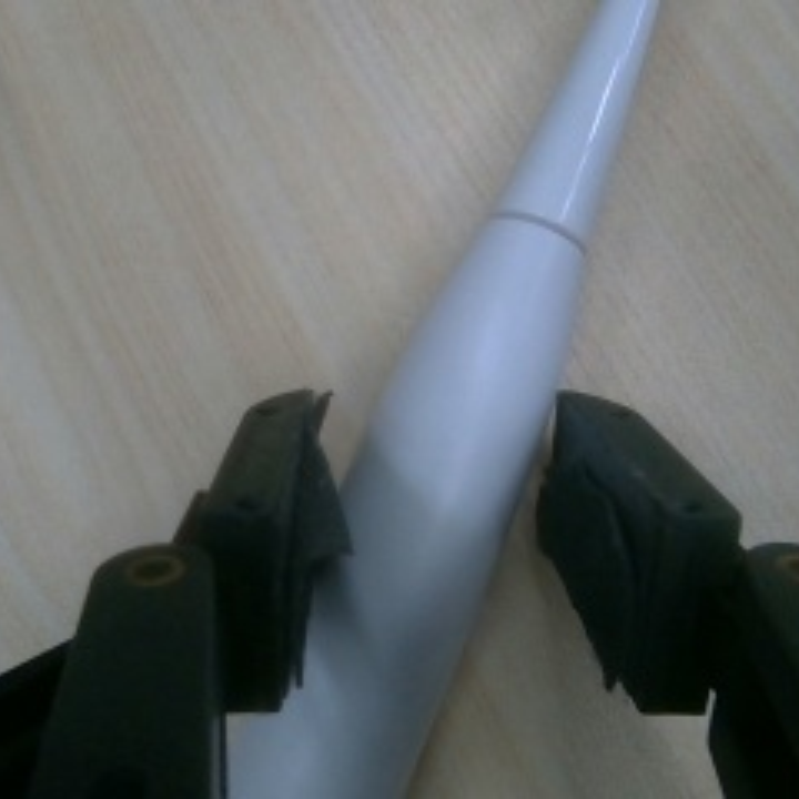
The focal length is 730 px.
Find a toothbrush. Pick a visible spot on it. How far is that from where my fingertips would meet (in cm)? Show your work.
Where the fingertips would meet: pixel (425, 441), depth ≈ 11.2 cm
Toothbrush: pixel (434, 481), depth ≈ 8.4 cm
Forward = object depth - fingertip depth = 8.4 - 11.2 = -2.8 cm
Right of the fingertips ≈ -0.1 cm
Down from the fingertips ≈ 0.3 cm
Total distance = sqrt(forward^2 + right^2 + down^2) = sqrt((-2.8)^2 + (-0.1)^2 + 0.3^2) = 2.8 cm
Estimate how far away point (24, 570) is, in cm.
12.5
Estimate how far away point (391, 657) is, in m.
0.083
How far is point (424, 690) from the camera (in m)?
0.085
